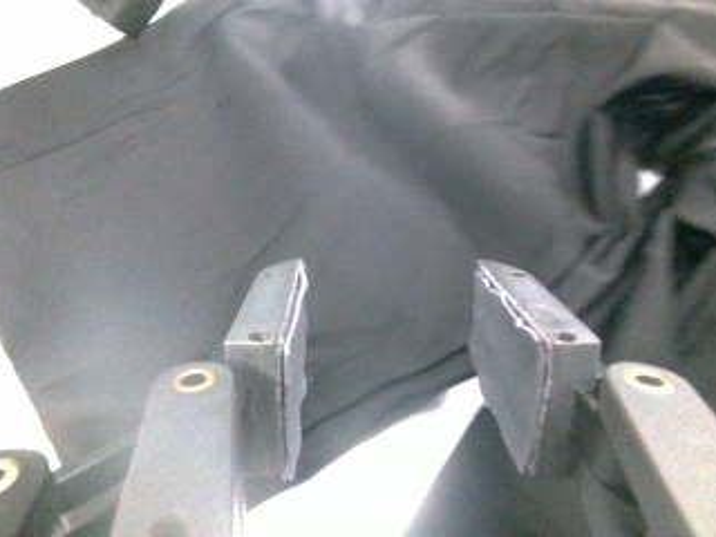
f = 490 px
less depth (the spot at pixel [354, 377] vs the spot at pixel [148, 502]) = spot at pixel [148, 502]
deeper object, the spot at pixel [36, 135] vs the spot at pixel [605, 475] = spot at pixel [36, 135]
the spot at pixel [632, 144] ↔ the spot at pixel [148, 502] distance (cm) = 19.1
